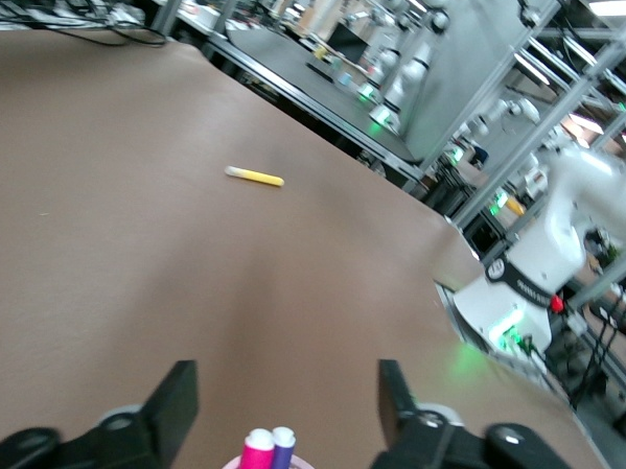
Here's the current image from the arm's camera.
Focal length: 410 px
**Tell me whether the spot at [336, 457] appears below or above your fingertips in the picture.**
The spot at [336, 457] appears below the fingertips in the picture.

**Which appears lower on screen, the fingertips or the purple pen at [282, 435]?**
The purple pen at [282, 435] is lower in the image.

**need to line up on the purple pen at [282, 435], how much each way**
Just 0.3 centimeters to the left and 3.5 centimeters down.

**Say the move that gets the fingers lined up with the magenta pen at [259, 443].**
1.2 centimeters to the left and 3.2 centimeters down should do it.

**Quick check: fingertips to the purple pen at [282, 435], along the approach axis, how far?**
1.4 centimeters.

